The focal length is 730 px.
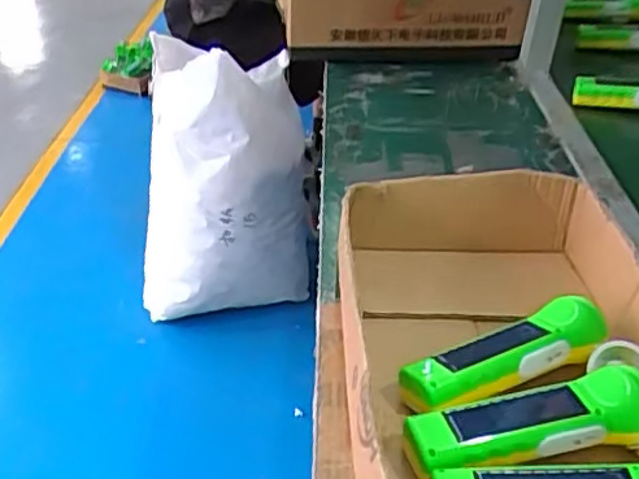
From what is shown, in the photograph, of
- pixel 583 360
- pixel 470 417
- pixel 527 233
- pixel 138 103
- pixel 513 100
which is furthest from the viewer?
pixel 138 103

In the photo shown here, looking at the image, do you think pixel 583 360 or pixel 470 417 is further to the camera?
pixel 583 360

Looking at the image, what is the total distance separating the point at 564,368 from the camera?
0.553m

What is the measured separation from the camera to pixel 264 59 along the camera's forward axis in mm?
1586

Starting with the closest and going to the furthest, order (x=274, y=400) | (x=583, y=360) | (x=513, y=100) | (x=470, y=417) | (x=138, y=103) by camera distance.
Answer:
1. (x=470, y=417)
2. (x=583, y=360)
3. (x=513, y=100)
4. (x=274, y=400)
5. (x=138, y=103)

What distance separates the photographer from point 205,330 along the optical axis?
65.13 inches

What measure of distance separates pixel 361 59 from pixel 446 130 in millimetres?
267

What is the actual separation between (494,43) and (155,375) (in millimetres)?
996

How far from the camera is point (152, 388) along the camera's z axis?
1621 mm

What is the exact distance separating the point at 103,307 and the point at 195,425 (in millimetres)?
402

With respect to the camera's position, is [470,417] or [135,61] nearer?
[470,417]

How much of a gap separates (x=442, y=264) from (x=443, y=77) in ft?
1.665

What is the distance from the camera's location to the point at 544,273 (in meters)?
0.715

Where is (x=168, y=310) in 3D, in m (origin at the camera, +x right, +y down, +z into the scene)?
(-0.338, 0.159, 1.600)

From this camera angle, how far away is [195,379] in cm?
161.5

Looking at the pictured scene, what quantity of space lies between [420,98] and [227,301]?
29.90 inches

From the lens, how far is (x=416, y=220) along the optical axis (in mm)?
713

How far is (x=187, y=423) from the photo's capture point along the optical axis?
158.6cm

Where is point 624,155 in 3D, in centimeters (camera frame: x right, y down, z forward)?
(46.2, -12.7, 115.5)

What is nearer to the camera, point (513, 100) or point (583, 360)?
point (583, 360)

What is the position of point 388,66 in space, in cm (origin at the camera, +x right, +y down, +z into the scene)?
(10.6, -26.7, 115.6)

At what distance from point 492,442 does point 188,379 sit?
123.3cm

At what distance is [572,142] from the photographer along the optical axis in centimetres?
95.6
